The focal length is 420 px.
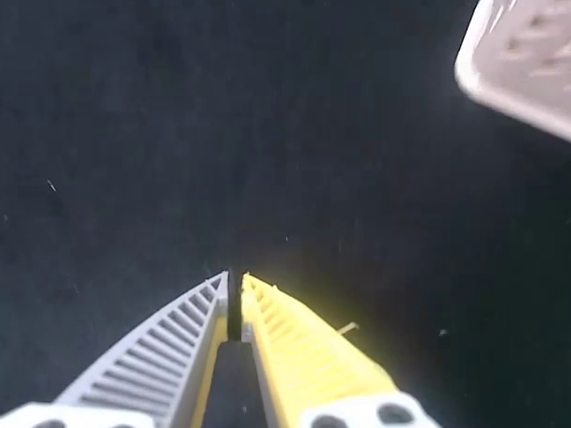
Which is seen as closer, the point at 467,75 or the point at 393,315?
the point at 393,315

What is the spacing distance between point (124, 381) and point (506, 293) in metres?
0.168

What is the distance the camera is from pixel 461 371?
0.595ft

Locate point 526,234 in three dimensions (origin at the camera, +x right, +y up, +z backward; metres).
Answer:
(0.110, -0.010, -0.197)

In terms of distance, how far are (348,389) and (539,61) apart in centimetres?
16.5

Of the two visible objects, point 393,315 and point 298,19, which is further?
point 298,19

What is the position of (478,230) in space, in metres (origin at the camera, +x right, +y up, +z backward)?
(0.087, -0.007, -0.195)

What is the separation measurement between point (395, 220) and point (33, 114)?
172 mm

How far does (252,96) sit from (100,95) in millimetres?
71

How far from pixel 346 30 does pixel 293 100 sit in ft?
0.161

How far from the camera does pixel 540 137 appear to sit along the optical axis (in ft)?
0.688

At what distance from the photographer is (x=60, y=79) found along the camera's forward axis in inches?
7.75

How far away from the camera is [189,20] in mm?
211

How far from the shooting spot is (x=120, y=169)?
7.42 inches

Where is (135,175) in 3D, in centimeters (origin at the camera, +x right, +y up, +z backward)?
(-6.7, 1.7, -18.8)

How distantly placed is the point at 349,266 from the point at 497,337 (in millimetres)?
70

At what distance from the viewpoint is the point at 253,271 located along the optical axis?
0.183 meters

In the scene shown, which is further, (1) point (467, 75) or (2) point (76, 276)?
(1) point (467, 75)

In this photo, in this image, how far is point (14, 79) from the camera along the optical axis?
19.5 centimetres

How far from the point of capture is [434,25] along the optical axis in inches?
8.72

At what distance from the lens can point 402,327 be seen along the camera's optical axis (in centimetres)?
18.3
